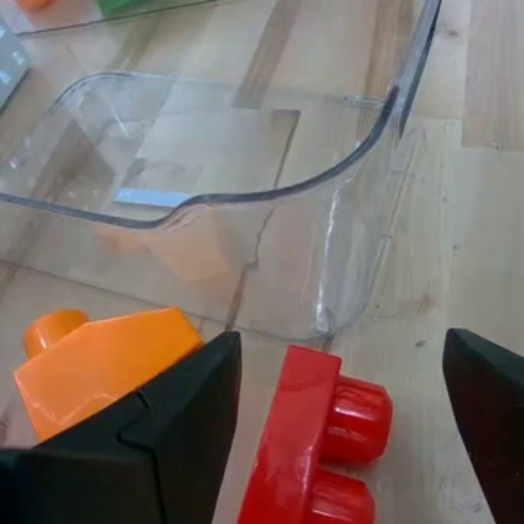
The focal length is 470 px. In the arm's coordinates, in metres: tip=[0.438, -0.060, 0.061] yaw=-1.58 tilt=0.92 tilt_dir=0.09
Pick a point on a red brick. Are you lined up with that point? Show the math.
Red brick: pixel (320, 440)
Spot straight below the gripper: (354, 408)
Error right in the picture ≈ -0.011 m
Error up in the picture ≈ -0.010 m
Picture right, in the arm's axes = (cos(yaw), sin(yaw)) = (cos(-1.58), sin(-1.58)) = (-0.009, -1.000)
Picture up, in the arm's axes = (-sin(yaw), cos(yaw)) = (1.000, -0.009)
Move = error right * picture right + error up * picture up = -0.011 * (-0.009, -1.000) + (-0.010) * (1.000, -0.009) = (-0.010, 0.011) m
New position = tip + move = (0.438, -0.060) + (-0.010, 0.011) = (0.428, -0.049) m
Distance to move = sqrt((-0.010)^2 + 0.011^2) = 0.015 m
Lined up (within 0.02 m)? 0.015 < 0.02, so yes
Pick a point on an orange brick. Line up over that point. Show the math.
Orange brick: pixel (106, 363)
Spot straight below the gripper: (354, 408)
Error right in the picture ≈ -0.087 m
Error up in the picture ≈ 0.018 m
Picture right, in the arm's axes = (cos(yaw), sin(yaw)) = (cos(-1.58), sin(-1.58)) = (-0.009, -1.000)
Picture up, in the arm's axes = (-sin(yaw), cos(yaw)) = (1.000, -0.009)
Move = error right * picture right + error up * picture up = -0.087 * (-0.009, -1.000) + 0.018 * (1.000, -0.009) = (0.019, 0.087) m
New position = tip + move = (0.438, -0.060) + (0.019, 0.087) = (0.457, 0.027) m
Distance to move = sqrt(0.019^2 + 0.087^2) = 0.089 m
Lined up before the move (within 0.02 m)? 0.089 >= 0.02, so no
